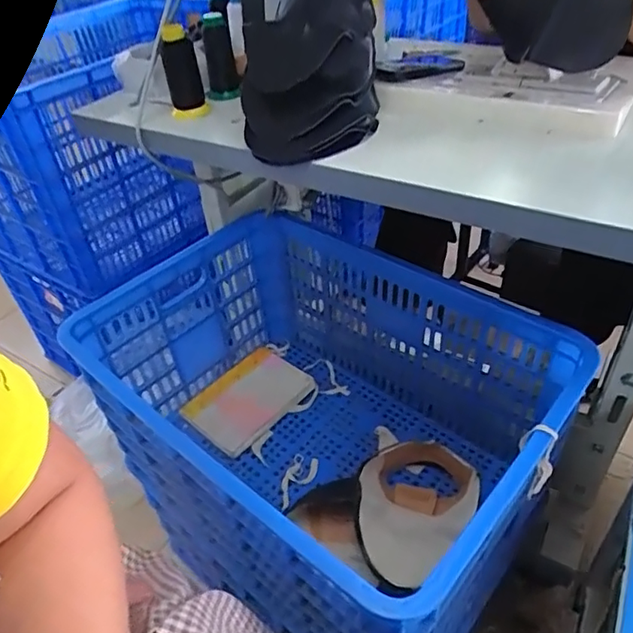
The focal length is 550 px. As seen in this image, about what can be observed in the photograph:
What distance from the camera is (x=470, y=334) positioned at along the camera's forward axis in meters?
0.767

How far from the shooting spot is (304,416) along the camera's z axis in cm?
95.9

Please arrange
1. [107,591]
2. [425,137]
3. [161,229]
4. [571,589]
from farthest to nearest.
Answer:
[161,229] > [571,589] > [425,137] > [107,591]

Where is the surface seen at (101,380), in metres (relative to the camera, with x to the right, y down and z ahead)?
(-0.262, 0.078, 0.664)

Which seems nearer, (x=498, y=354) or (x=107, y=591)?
(x=107, y=591)

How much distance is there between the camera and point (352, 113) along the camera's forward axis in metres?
0.762

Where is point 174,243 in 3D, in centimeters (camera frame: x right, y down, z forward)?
(-32.3, -16.5, 124.5)

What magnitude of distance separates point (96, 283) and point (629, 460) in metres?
1.157

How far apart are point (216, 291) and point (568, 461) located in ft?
2.169

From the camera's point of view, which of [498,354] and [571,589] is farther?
[571,589]

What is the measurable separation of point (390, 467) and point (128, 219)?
29.53 inches

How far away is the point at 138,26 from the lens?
1.496 meters

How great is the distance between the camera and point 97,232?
1115 mm

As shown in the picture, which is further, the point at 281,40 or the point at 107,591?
the point at 281,40

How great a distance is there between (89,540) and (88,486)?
0.033 meters

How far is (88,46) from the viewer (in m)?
1.578

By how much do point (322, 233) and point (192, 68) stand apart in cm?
32.5

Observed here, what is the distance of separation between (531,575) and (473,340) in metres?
0.537

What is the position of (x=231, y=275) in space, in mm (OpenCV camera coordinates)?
(-150, -72, 961)

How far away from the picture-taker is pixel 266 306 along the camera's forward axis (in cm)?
107.2

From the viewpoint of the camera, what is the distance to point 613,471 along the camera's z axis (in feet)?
3.765

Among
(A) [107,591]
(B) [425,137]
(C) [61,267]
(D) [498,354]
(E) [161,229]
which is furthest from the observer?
(E) [161,229]

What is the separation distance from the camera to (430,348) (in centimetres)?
84.3
